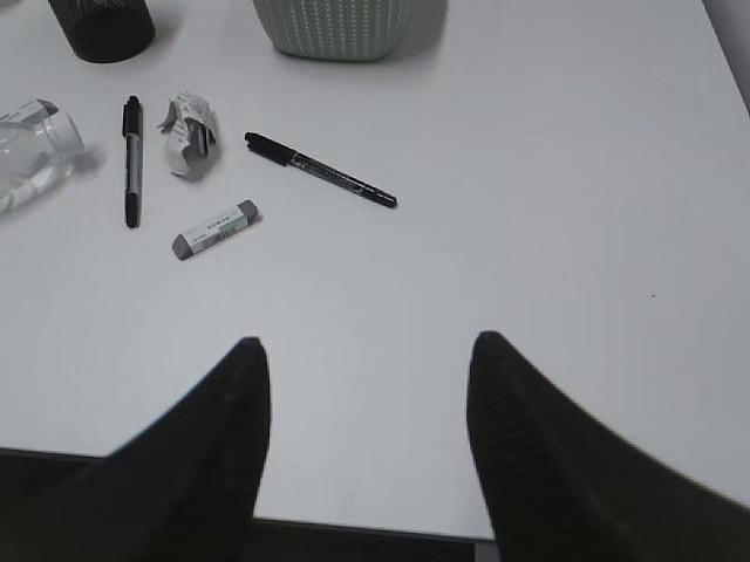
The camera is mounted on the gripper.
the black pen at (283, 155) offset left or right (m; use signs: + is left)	0.063
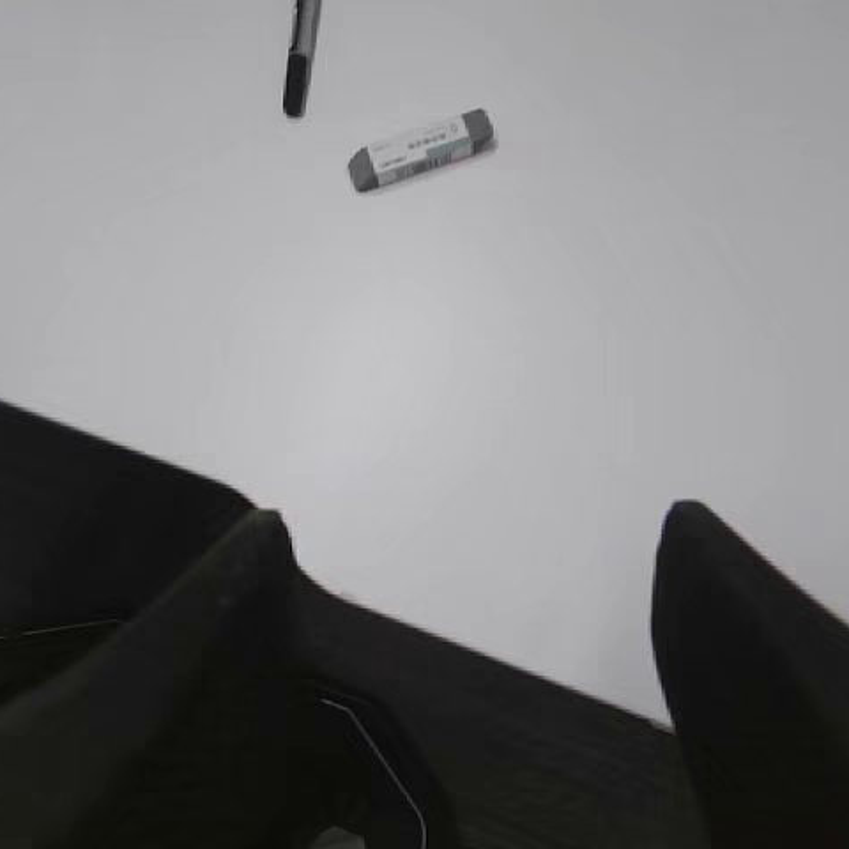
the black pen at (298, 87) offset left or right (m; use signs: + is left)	0.076
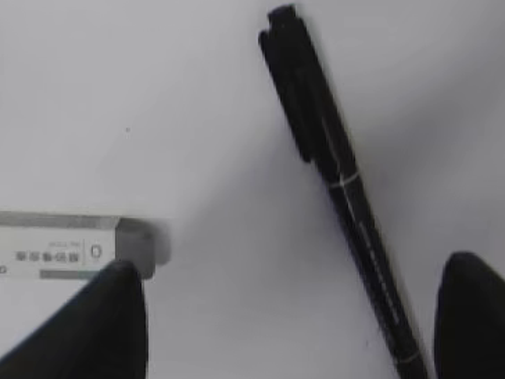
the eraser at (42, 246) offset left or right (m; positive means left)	0.069
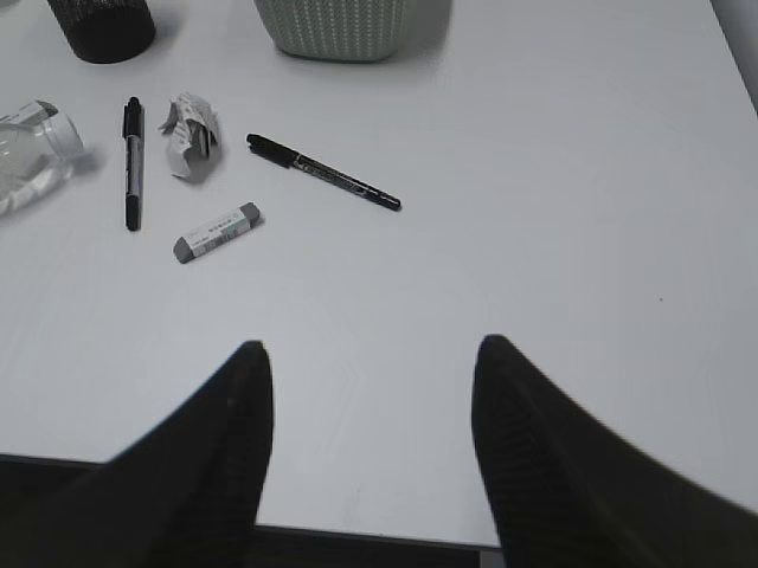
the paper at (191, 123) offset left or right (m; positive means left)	0.130
